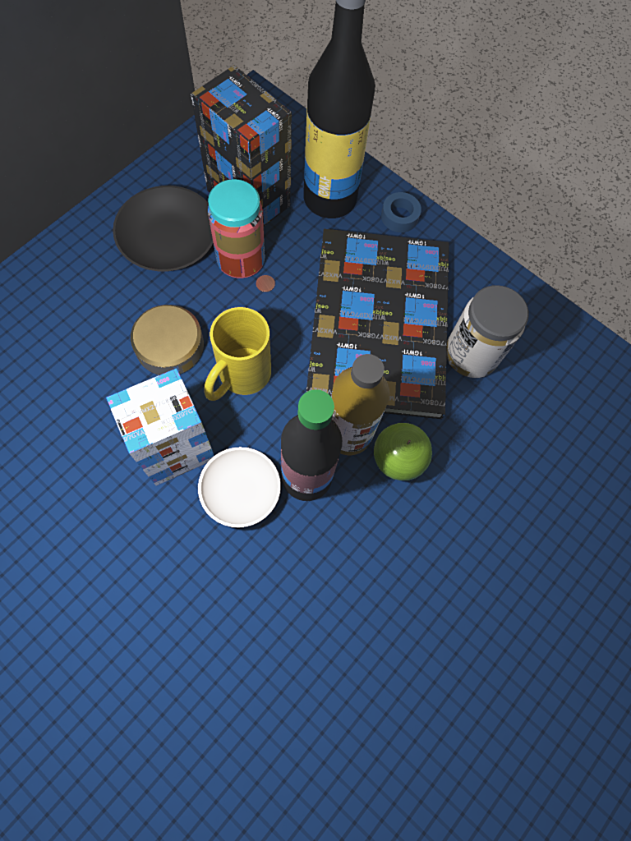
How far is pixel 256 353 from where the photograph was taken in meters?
0.669

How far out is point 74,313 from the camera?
30.98 inches

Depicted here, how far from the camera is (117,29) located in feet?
2.984

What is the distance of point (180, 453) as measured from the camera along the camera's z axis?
0.658 m

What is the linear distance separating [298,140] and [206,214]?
19.4 centimetres

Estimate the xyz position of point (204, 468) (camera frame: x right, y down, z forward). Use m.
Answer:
(-0.126, 0.055, 0.697)

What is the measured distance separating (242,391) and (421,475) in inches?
9.40

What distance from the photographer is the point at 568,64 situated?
7.166 feet

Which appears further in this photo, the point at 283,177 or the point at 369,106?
the point at 283,177

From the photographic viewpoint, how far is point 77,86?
0.921 m

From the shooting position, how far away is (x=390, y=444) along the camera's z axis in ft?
2.252

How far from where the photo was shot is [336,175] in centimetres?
77.6

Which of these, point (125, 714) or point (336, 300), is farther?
point (336, 300)

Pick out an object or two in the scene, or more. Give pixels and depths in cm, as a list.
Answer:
- bowl [239, 487]: 71.6 cm
- box [161, 427]: 60.2 cm

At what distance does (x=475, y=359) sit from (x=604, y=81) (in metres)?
1.997

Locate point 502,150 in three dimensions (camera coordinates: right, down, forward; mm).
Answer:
(619, -894, 2037)

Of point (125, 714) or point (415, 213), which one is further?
point (415, 213)

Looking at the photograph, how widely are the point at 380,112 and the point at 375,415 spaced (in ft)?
5.863
